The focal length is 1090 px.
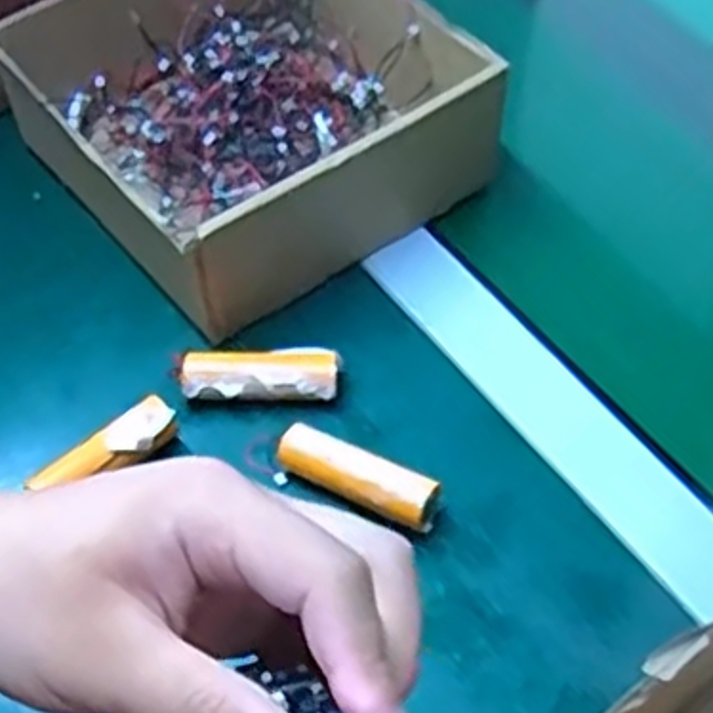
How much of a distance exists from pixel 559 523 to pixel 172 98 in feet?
1.048

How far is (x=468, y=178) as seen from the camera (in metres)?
0.585

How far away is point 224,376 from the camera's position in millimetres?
498

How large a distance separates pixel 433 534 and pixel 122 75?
0.327 meters

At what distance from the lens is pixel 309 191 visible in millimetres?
507

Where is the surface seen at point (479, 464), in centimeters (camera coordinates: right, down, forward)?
(5.4, 4.9, 48.4)

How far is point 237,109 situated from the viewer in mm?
612

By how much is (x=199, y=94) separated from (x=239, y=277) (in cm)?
14.0

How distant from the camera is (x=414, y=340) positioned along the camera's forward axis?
0.527 metres

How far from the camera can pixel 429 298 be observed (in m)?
0.584

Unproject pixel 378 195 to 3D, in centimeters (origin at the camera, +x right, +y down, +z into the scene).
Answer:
(1.0, -7.5, 54.3)

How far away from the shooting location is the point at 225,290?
0.515 m

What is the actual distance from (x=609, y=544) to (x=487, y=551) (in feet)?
0.164

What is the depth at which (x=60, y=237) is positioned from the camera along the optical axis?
710 millimetres

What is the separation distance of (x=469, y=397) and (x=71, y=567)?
0.883 ft

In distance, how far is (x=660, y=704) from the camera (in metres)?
0.406

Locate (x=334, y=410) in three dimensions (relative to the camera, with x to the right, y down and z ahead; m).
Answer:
(-0.011, 0.027, 0.509)
